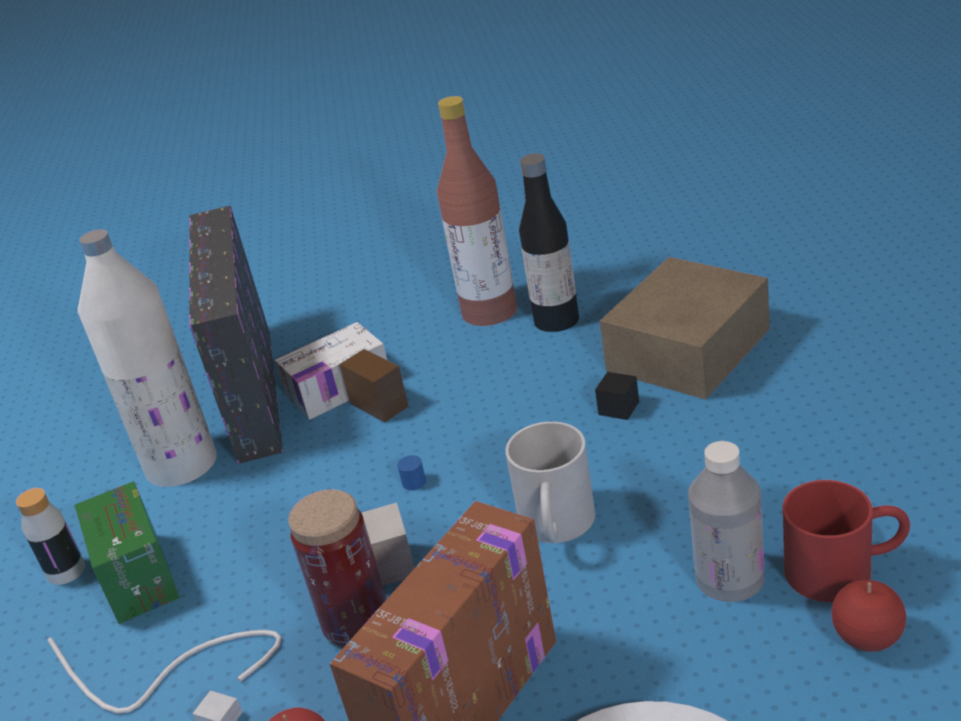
Length of the straight line joining the surface at (195,442) and the block at (374,385)? Roughly is fine.
=> I get 0.2 m.
Any idea how far the cylinder at (412,473) is from the surface at (541,110)? Roughly is fine.
=> They're about 1.0 m apart.
What is the Euclidean distance between the surface at (105,577) and the mug at (553,489)? Roughly is fine.
=> Close to 0.5 m.
Quick one: depth of the block at (374,385)? Roughly is fine.
=> 1.4 m.
